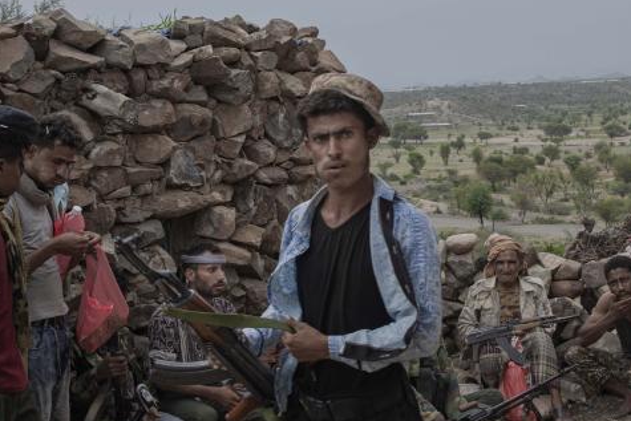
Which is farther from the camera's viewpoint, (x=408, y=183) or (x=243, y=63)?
(x=408, y=183)

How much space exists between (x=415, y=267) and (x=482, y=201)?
23.5 metres

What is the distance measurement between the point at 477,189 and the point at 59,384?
2264cm

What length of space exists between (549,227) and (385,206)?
2361 centimetres

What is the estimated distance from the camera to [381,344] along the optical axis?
2.63 m

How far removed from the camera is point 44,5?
35.7ft

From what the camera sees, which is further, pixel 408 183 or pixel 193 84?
pixel 408 183

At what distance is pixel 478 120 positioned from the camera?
2555 inches

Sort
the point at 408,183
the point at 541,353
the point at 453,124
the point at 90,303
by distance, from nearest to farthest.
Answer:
the point at 90,303 → the point at 541,353 → the point at 408,183 → the point at 453,124

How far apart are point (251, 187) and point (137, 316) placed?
1222 millimetres

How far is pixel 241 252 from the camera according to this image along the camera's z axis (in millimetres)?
6575

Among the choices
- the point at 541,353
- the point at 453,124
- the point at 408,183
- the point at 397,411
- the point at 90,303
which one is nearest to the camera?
the point at 397,411

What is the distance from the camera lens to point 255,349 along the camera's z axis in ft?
10.2

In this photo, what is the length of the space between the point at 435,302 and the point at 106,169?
3.64 m

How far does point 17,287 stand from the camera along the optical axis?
12.6 ft

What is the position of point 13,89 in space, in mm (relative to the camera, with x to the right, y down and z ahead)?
(-1658, -676, 5457)

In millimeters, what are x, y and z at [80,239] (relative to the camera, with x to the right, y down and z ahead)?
(-999, 119, 4248)

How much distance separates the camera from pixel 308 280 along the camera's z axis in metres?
2.87

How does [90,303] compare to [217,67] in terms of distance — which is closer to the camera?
[90,303]

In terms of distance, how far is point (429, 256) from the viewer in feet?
8.96

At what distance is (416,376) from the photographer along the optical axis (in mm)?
3464

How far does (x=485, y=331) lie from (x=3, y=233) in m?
3.19

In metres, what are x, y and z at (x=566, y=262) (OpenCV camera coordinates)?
(1.92, 0.40, 7.20)
